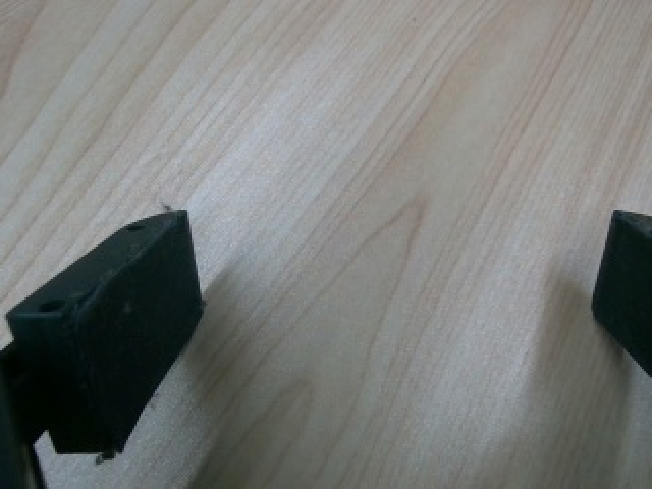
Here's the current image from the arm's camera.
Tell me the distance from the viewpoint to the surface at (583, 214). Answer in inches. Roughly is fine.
Looks like 4 in.
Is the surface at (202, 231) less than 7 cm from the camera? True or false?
false
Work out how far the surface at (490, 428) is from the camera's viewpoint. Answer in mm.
Roughly 86 mm from the viewpoint.
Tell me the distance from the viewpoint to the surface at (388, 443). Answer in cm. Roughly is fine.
I'd say 9 cm.
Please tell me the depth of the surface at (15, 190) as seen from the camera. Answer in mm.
Looks like 116 mm.
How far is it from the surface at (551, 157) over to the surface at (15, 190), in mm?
About 135 mm.
